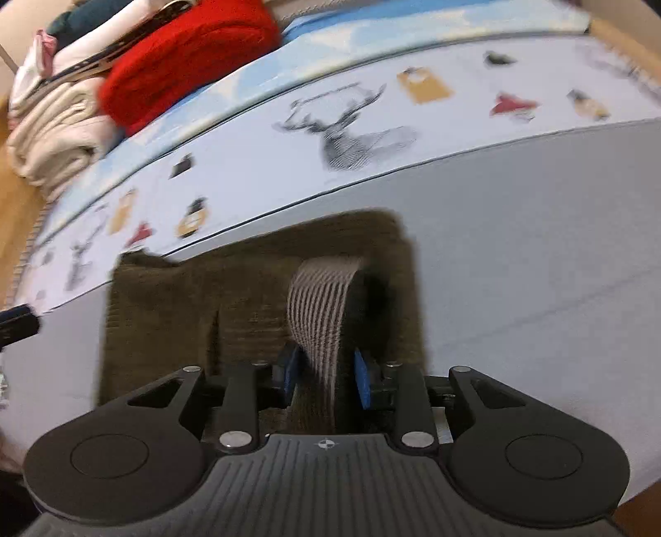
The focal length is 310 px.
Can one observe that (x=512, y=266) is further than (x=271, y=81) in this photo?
No

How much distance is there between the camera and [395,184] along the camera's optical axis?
0.31 m

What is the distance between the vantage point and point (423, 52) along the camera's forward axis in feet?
1.46

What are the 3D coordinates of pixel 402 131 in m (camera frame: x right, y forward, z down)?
(0.097, 0.351, -0.184)

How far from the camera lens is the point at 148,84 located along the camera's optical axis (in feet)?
2.14

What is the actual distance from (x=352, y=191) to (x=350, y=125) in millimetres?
133

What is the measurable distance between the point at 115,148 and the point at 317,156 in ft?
2.78

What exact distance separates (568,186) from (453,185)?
13.1 cm

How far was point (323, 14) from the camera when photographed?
0.72 m

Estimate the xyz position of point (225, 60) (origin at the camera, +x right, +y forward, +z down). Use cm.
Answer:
(-27.6, 66.1, -59.7)

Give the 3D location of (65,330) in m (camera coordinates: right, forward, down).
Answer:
(-0.515, 0.439, 0.104)

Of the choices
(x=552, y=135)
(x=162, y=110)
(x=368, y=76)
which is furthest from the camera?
(x=162, y=110)

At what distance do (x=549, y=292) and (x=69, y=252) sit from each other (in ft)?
3.08

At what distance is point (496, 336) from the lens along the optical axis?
0.21 meters

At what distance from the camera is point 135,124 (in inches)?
30.01

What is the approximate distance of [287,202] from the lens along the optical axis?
357mm

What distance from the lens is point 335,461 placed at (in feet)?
0.17

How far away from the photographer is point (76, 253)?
568 mm

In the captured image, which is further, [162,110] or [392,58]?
[162,110]

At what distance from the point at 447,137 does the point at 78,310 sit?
2.206ft

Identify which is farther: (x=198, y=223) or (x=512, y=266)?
(x=198, y=223)

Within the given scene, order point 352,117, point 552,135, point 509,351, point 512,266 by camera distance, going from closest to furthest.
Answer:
point 509,351 < point 512,266 < point 552,135 < point 352,117

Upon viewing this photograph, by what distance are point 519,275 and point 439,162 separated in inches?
6.11
